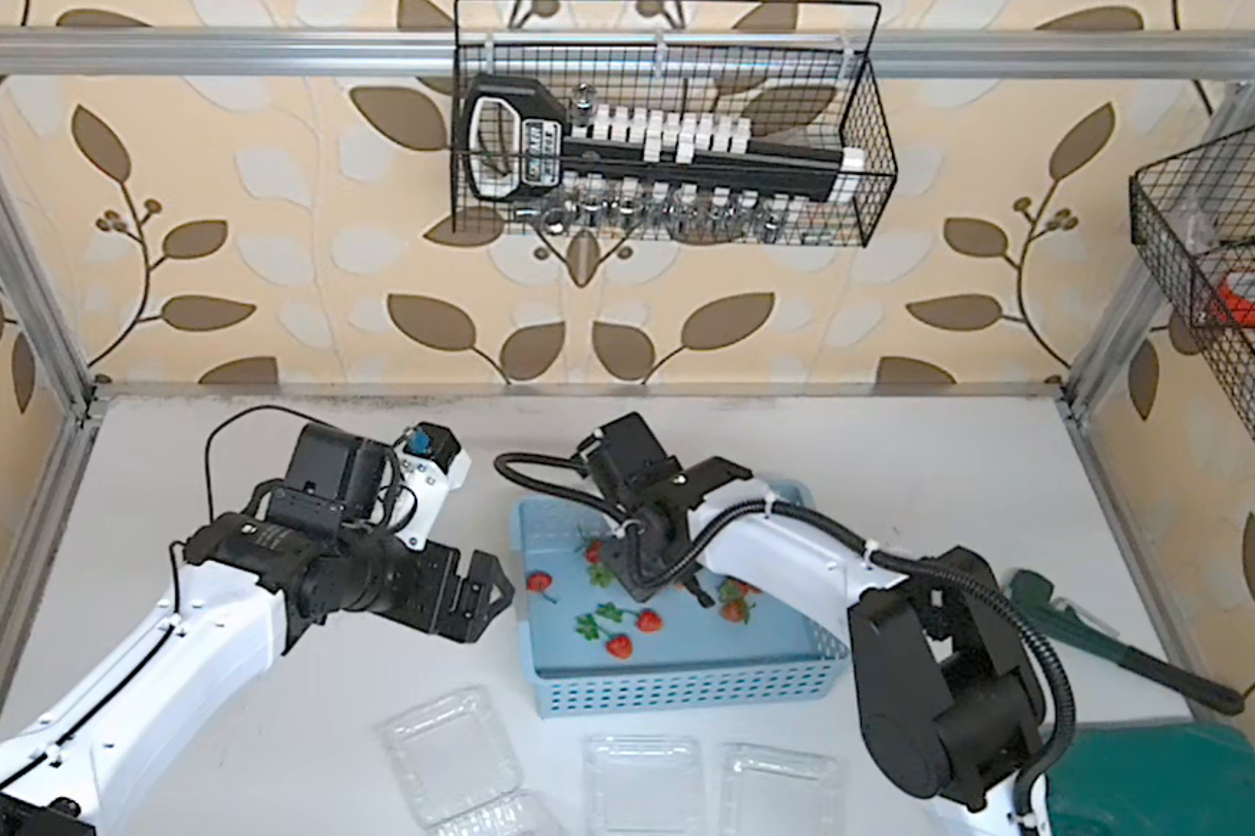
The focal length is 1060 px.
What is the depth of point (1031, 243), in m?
1.119
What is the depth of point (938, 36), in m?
0.932
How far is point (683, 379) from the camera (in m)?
1.265
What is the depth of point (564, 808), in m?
0.915
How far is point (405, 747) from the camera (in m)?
0.949
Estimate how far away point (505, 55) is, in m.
0.926
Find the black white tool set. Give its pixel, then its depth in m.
(578, 165), 0.877 m
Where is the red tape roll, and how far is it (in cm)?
(1245, 298), 82.9 cm
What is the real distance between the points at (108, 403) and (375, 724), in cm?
56.4
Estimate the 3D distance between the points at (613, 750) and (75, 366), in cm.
77.6
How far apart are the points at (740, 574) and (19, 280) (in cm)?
85.7
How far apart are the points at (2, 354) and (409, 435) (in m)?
0.622
